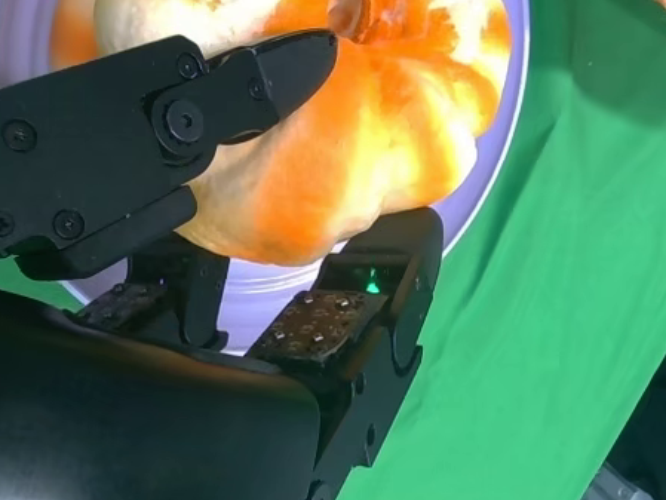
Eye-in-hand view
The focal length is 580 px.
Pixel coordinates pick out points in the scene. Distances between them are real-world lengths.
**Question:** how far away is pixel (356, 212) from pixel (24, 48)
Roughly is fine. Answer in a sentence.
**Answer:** Between pixel (24, 48) and pixel (356, 212), the distance is 10 cm.

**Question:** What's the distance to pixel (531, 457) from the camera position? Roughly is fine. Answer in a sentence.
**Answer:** The distance from the camera to pixel (531, 457) is 41 cm.

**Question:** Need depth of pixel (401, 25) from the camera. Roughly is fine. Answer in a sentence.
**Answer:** From where the picture was taken, pixel (401, 25) is about 13 cm away.

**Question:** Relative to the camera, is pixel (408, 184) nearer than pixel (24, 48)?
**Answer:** yes

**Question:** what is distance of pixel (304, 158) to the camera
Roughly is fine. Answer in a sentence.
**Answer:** The distance from the camera to pixel (304, 158) is 11 cm.

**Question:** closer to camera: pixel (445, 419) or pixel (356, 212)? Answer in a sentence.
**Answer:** When pixel (445, 419) and pixel (356, 212) are compared by distance to the camera, the closer is pixel (356, 212).

